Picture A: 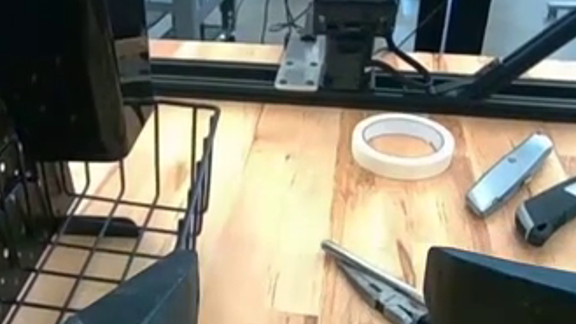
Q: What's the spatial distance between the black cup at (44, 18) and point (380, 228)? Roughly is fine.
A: 0.32 m
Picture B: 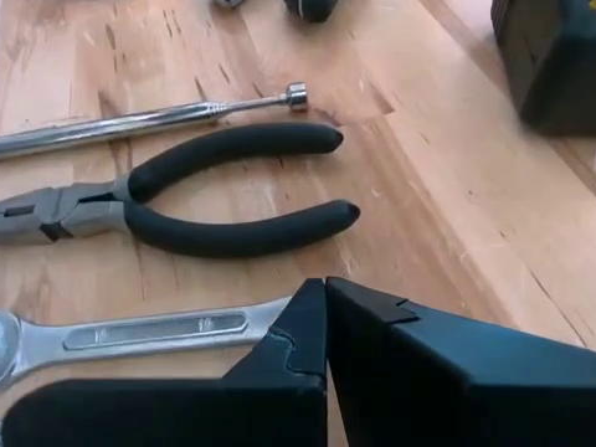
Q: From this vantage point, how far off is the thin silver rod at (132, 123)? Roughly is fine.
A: 0.17 m
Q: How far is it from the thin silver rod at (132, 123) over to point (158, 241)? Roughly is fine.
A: 0.07 m
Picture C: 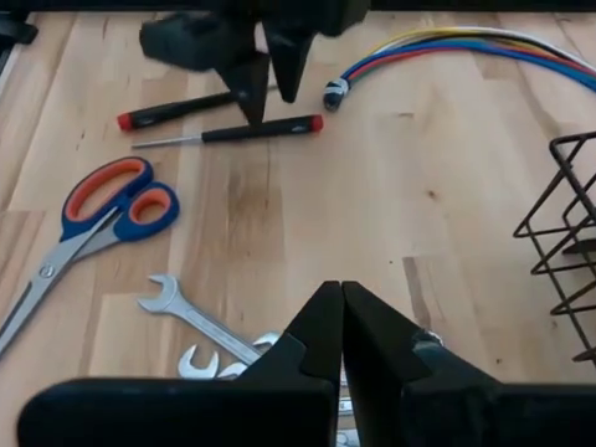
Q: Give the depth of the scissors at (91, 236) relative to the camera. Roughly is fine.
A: 0.30 m
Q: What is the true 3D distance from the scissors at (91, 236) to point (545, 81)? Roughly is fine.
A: 0.46 m
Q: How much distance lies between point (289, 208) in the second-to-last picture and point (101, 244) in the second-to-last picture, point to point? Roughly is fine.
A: 0.07 m
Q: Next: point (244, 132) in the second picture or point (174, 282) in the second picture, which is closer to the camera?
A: Point (174, 282) in the second picture
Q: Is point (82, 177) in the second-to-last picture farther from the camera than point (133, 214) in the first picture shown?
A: No
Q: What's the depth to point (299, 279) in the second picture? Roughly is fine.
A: 0.13 m
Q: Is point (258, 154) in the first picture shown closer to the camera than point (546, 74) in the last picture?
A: No
